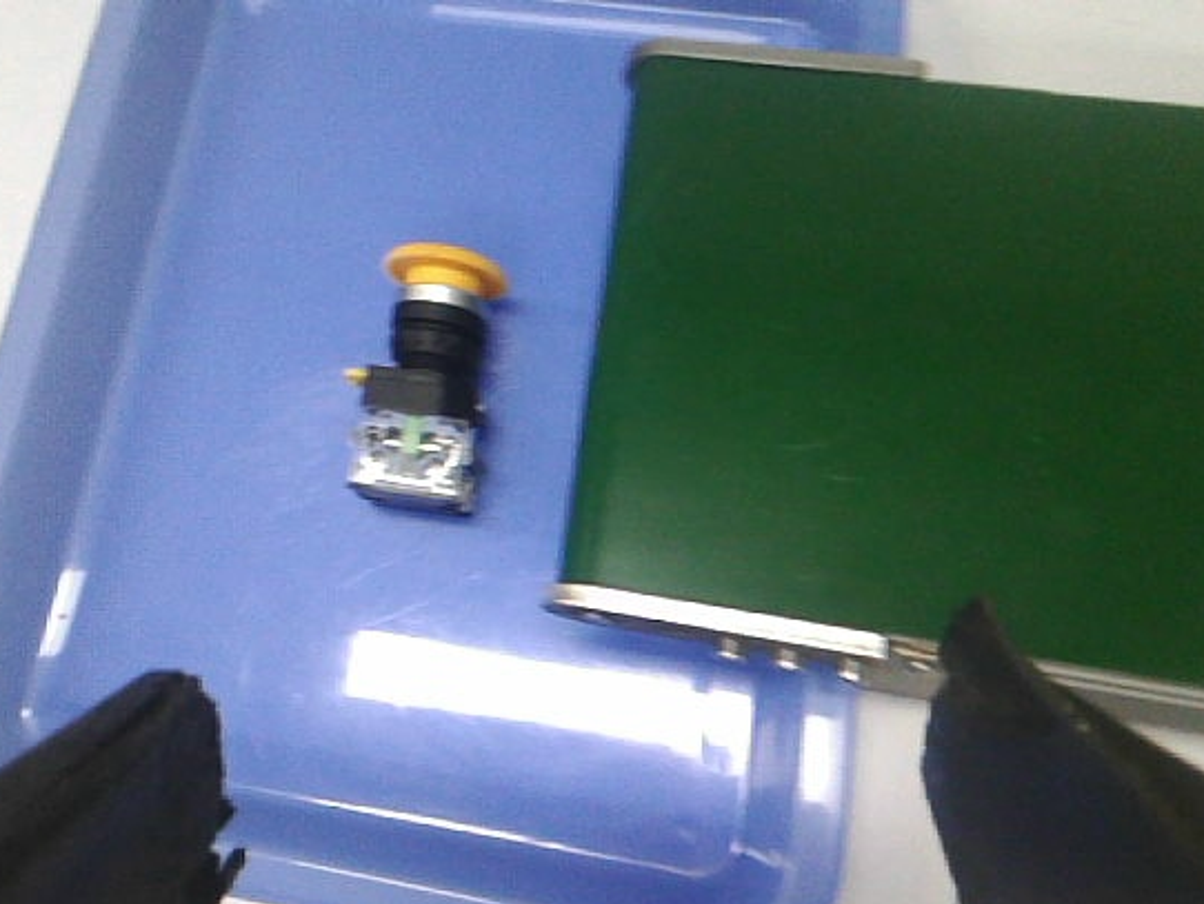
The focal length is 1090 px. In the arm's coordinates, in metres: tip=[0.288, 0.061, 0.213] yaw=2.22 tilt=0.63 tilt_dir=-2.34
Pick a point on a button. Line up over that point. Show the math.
Button: at (427, 378)
Spot straight below the gripper: (622, 793)
Error right in the picture ≈ -0.057 m
Error up in the picture ≈ 0.114 m
Picture right, in the arm's axes = (cos(yaw), sin(yaw)) = (cos(2.22), sin(2.22)) = (-0.605, 0.797)
Picture up, in the arm's axes = (-sin(yaw), cos(yaw)) = (-0.797, -0.605)
Move = error right · picture right + error up · picture up = -0.057 · (-0.605, 0.797) + 0.114 · (-0.797, -0.605) = (-0.056, -0.114) m
Target = tip + move = (0.288, 0.061) + (-0.056, -0.114) = (0.232, -0.053) m
Distance to move = √((-0.056)² + (-0.114)²) = 0.127 m
Lined up already (within 0.02 m)? 0.127 ≥ 0.02, so no
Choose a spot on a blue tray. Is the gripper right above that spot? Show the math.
Blue tray: at (127, 445)
Spot straight below the gripper: (622, 793)
Error right in the picture ≈ -0.157 m
Error up in the picture ≈ 0.102 m
Picture right, in the arm's axes = (cos(yaw), sin(yaw)) = (cos(2.22), sin(2.22)) = (-0.605, 0.797)
Picture up, in the arm's axes = (-sin(yaw), cos(yaw)) = (-0.797, -0.605)
Move = error right · picture right + error up · picture up = -0.157 · (-0.605, 0.797) + 0.102 · (-0.797, -0.605) = (0.014, -0.187) m
Target = tip + move = (0.288, 0.061) + (0.014, -0.187) = (0.302, -0.126) m
Distance to move = √(0.014² + (-0.187)²) = 0.188 m
Lined up (within 0.02 m)? 0.188 ≥ 0.02, so no
